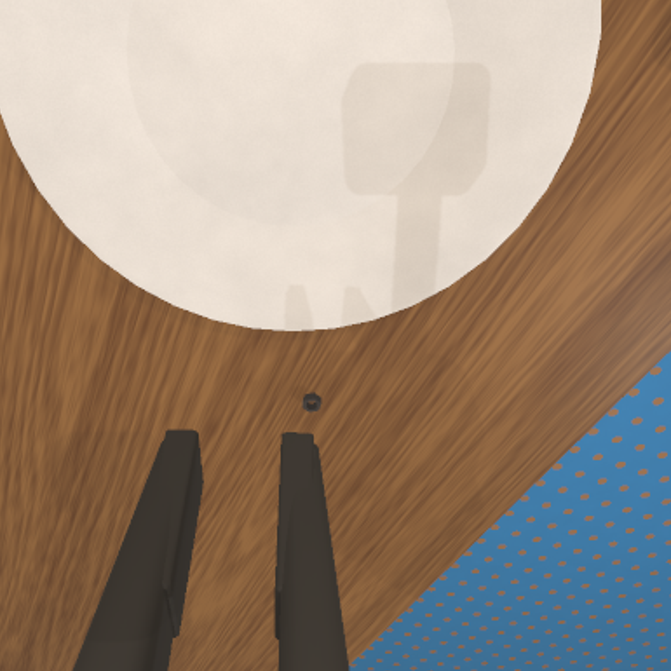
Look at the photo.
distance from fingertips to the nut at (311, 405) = 0.230 m
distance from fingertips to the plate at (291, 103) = 0.171 m
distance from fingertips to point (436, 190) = 0.180 m
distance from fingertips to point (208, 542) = 0.340 m
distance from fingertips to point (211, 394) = 0.231 m
